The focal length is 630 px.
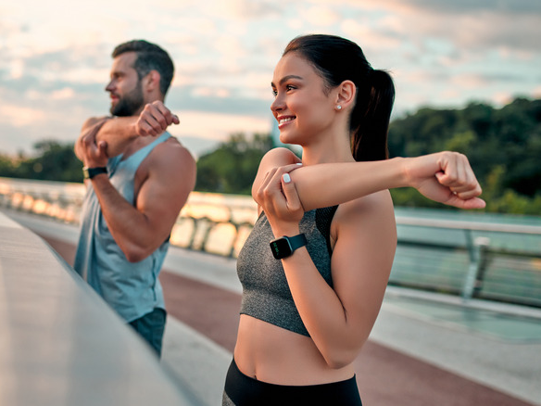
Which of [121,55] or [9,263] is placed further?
[121,55]

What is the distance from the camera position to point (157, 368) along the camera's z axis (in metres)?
0.61

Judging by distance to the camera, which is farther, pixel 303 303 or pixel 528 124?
pixel 528 124

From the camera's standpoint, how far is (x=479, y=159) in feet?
202

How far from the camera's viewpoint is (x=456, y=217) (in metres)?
33.3

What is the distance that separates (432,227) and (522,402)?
4.48 metres

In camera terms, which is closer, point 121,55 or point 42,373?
point 42,373

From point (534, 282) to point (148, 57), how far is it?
7.08m

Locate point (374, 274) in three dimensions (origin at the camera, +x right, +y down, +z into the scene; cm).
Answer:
(24, 16, 146)

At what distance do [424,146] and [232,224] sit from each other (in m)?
59.2

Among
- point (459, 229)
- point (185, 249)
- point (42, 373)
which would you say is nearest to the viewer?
point (42, 373)

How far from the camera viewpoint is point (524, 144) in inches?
2441

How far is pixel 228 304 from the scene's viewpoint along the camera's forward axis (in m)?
7.86

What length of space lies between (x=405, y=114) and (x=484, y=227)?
69.9m

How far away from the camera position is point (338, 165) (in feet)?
4.42

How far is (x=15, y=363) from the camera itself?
57cm

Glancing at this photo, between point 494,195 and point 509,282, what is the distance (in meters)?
50.8

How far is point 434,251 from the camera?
9988 millimetres

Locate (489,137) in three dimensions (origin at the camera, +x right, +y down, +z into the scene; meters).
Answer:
(21.90, -6.54, 64.30)

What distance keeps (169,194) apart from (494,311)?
659cm

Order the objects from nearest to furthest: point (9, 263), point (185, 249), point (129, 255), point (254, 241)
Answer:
1. point (9, 263)
2. point (254, 241)
3. point (129, 255)
4. point (185, 249)

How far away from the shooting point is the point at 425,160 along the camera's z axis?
4.06 feet

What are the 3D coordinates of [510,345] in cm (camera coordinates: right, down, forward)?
(237, 140, 635)
